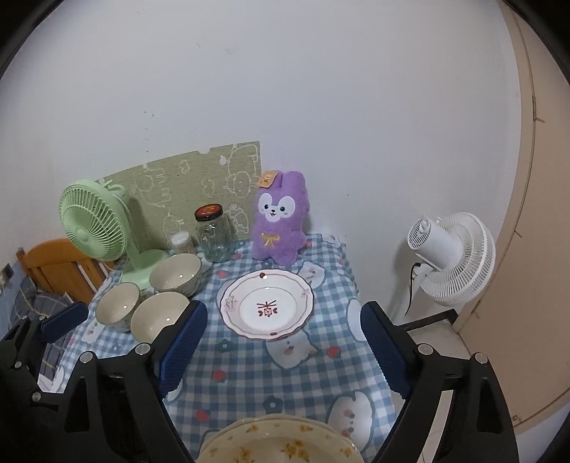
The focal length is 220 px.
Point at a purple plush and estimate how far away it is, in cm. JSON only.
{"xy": [281, 204], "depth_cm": 49.6}
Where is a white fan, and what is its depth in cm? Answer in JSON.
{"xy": [456, 246], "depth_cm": 46.7}
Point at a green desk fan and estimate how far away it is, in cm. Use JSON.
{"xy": [107, 227], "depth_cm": 35.1}
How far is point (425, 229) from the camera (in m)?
0.485
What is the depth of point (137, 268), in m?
0.525
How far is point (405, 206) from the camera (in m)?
0.615
